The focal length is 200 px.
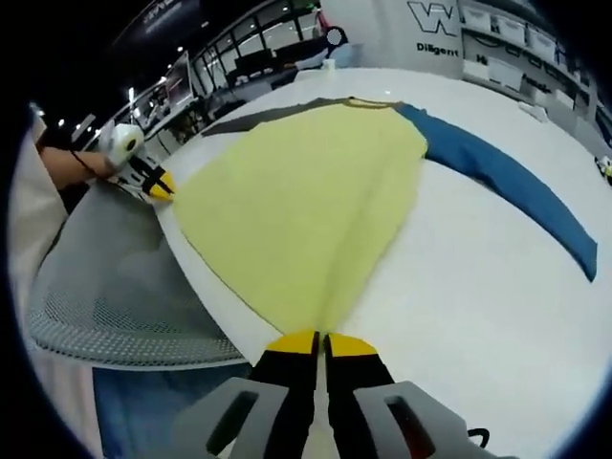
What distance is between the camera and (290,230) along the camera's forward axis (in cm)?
18.4

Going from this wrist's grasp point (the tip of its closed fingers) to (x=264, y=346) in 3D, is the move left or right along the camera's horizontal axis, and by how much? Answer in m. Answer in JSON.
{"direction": "left", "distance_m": 0.049}

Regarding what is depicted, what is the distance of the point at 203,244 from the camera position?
0.662 feet

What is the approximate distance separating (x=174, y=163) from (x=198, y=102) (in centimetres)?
38.2

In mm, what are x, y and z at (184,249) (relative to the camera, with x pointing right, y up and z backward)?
(-162, -13, -208)

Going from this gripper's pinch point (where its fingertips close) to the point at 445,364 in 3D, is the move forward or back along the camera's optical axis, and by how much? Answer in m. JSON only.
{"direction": "back", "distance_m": 0.038}

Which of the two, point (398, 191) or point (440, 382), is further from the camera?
point (398, 191)

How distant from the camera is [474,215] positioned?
0.148 metres

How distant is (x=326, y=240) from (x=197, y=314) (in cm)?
13.5

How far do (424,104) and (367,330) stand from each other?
46.0 centimetres

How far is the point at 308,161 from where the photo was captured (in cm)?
24.6

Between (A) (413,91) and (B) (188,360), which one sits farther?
(A) (413,91)

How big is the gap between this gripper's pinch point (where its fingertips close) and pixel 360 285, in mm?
31

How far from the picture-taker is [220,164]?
0.312 metres

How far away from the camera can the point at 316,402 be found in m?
0.096

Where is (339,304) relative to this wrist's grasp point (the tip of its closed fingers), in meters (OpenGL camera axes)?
(0.004, 0.010, -0.006)

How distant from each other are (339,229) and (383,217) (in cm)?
4.0

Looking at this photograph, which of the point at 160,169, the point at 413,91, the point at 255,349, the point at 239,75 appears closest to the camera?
the point at 255,349

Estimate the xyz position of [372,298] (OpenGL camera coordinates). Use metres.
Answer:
(0.038, -0.041, -0.131)

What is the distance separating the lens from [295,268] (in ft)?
0.521

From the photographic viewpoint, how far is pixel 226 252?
0.609 feet

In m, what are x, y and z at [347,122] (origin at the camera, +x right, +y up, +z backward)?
(0.051, 0.193, -0.295)

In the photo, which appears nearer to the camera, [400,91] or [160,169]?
[160,169]

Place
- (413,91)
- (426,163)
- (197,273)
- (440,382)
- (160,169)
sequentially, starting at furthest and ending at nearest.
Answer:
(413,91)
(160,169)
(426,163)
(197,273)
(440,382)

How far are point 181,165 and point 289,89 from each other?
540 millimetres

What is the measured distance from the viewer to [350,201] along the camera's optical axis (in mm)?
188

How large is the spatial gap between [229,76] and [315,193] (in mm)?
3044
